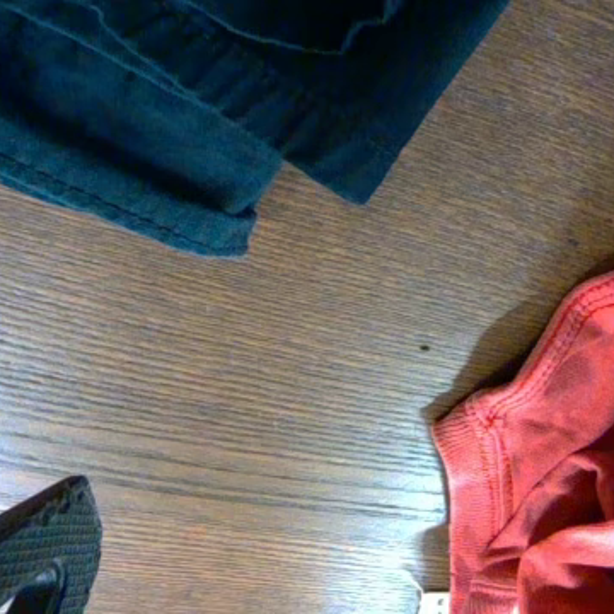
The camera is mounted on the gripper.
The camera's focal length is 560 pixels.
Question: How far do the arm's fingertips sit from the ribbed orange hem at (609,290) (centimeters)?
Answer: 10.3 centimeters

